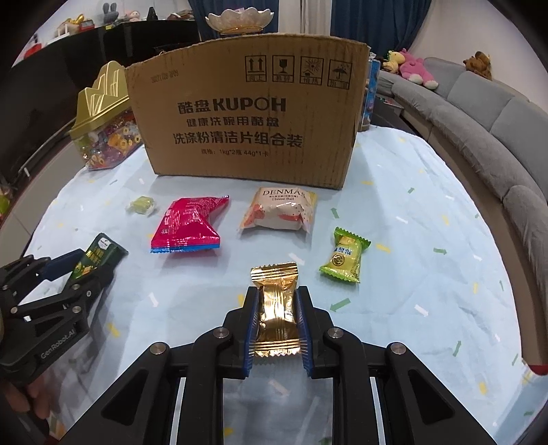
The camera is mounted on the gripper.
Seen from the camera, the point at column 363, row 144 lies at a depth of 11 inches.
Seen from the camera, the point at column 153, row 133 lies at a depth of 7 inches.
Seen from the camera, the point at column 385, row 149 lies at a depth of 11 inches.
